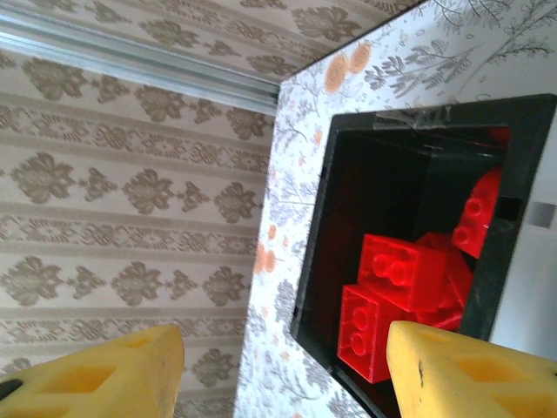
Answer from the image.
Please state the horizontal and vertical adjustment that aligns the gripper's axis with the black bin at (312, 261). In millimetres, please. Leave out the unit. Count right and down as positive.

19, 45

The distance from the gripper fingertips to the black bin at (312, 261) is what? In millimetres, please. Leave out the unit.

115

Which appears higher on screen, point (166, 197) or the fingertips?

point (166, 197)

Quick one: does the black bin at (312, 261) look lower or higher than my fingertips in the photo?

higher

